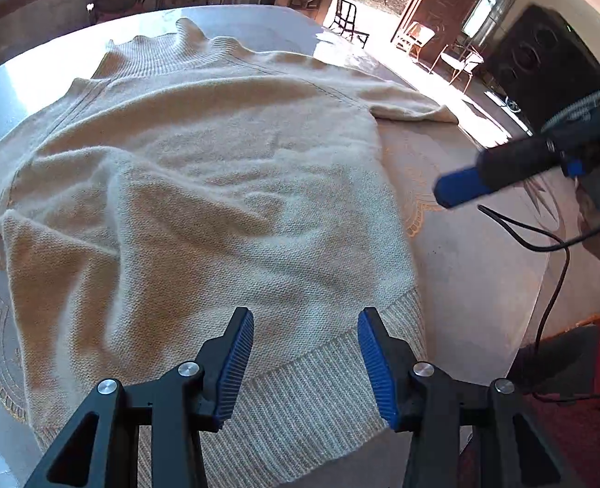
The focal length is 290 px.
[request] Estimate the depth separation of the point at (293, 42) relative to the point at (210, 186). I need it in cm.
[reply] Approximately 25.3 cm
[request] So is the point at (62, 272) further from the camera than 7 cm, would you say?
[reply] Yes
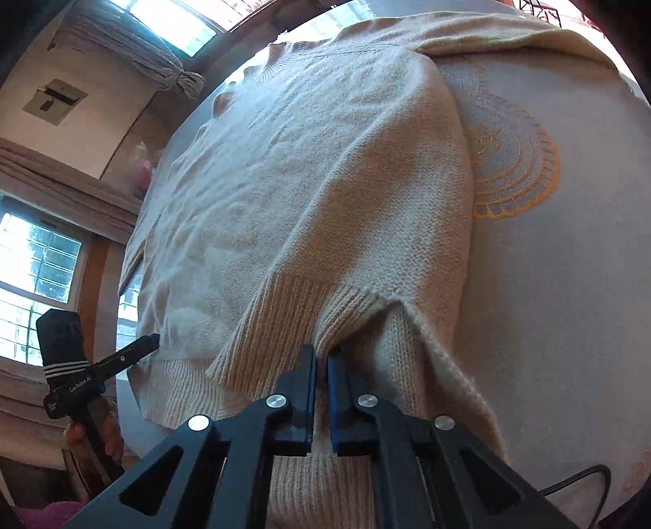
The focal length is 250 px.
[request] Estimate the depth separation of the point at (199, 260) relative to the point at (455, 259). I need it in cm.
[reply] Approximately 12.2 cm
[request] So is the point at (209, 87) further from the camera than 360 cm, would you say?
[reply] No
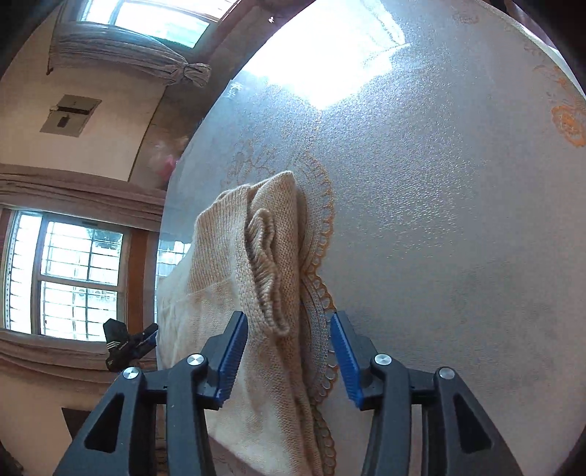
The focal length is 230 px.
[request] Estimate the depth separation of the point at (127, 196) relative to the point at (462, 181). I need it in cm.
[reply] Approximately 128.8 cm
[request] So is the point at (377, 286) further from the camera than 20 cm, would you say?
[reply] No
